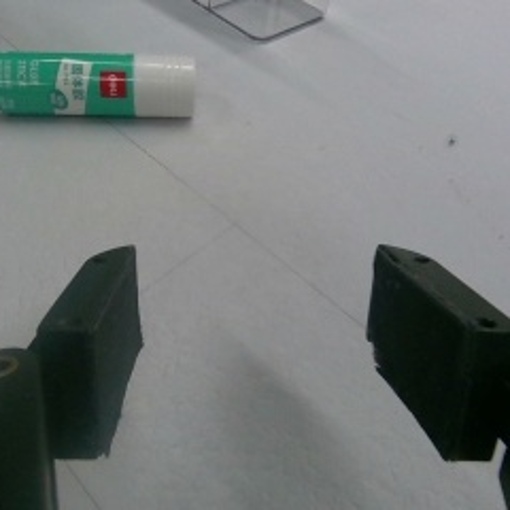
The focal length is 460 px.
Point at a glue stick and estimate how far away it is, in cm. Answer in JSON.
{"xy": [9, 81], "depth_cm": 18.4}
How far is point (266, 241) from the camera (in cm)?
17.1
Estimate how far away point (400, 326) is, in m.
0.086
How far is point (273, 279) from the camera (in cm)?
16.1
